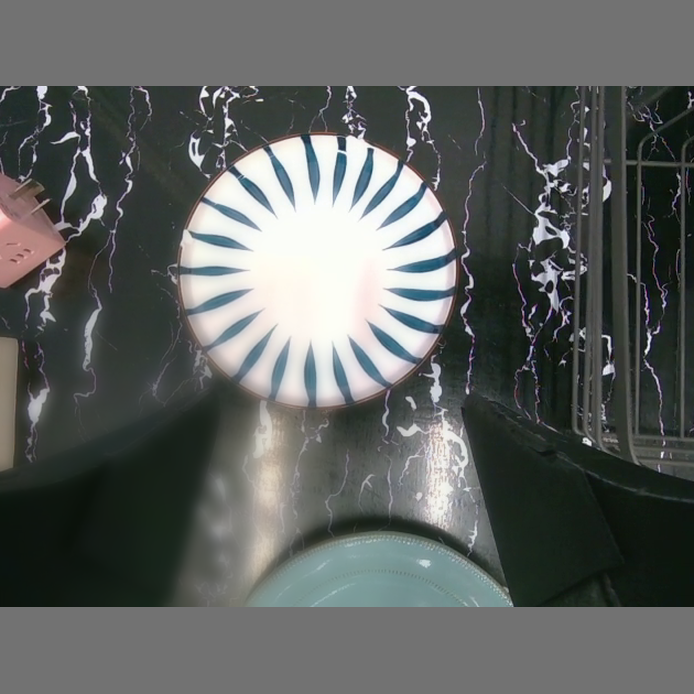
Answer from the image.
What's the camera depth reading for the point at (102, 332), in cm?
33.1
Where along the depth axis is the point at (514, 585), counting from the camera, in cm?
10.7
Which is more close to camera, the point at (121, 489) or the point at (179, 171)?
point at (121, 489)
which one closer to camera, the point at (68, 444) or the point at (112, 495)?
point at (112, 495)
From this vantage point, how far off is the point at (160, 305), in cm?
33.1
